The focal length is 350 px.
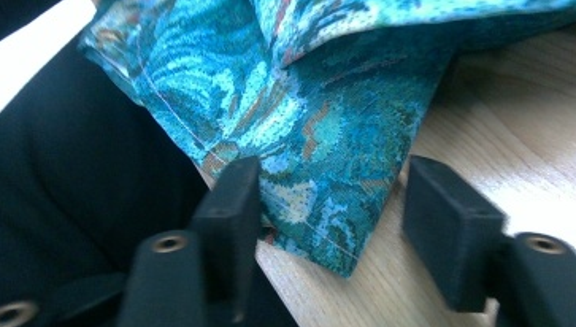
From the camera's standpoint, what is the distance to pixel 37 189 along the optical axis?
25.7 centimetres

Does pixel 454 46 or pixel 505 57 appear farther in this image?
pixel 505 57

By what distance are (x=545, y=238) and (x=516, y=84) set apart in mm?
69

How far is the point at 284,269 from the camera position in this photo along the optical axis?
115 mm

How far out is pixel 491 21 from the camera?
0.334 feet

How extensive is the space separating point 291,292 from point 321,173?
1.66 inches

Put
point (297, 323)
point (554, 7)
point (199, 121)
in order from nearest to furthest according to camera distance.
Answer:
point (554, 7), point (297, 323), point (199, 121)

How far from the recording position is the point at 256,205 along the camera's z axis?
0.093 meters

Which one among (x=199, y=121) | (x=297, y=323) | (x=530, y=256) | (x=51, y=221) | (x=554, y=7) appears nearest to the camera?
(x=530, y=256)

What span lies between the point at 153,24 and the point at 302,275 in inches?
5.49

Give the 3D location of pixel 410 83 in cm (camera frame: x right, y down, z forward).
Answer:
(3.5, -2.3, 9.6)

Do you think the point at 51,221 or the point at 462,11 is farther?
the point at 51,221

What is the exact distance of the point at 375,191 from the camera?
3.74 inches

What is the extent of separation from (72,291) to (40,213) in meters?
0.226

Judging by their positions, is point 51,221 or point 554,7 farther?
point 51,221

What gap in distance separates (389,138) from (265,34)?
71mm

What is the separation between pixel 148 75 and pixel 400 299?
0.493 feet

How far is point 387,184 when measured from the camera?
9.4 centimetres

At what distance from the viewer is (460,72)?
122mm

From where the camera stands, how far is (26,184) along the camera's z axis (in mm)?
259

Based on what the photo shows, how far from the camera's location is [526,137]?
0.106 m

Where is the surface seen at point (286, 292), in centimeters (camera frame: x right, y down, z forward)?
(0.0, 4.3, 11.5)

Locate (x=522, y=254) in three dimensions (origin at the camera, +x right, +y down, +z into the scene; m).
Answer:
(0.043, 0.017, 0.060)
